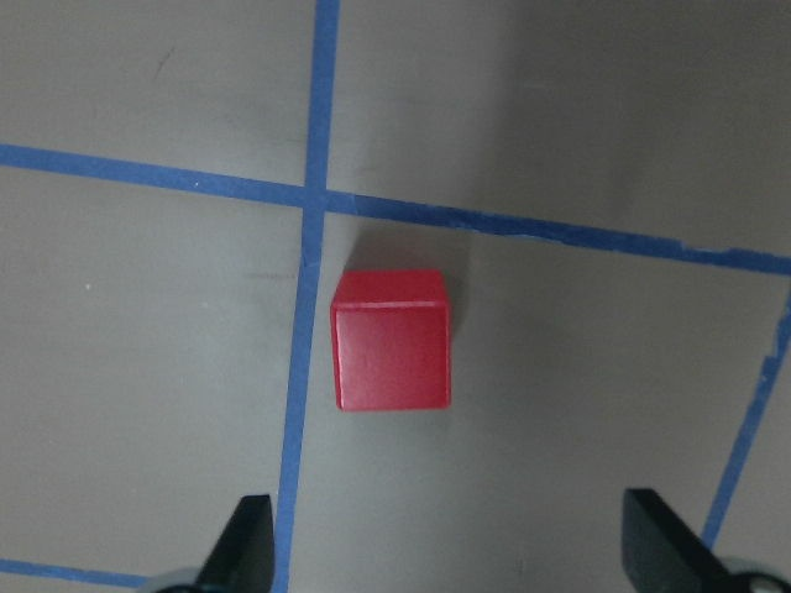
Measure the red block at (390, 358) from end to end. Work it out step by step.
Real size ~ 6.5 cm
Edges: (389, 271), (391, 410)
Size in pixels = sqrt((391 - 389)**2 + (410 - 271)**2) = 139 px
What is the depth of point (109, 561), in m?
0.335
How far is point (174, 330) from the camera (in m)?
0.289
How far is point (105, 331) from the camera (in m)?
0.289
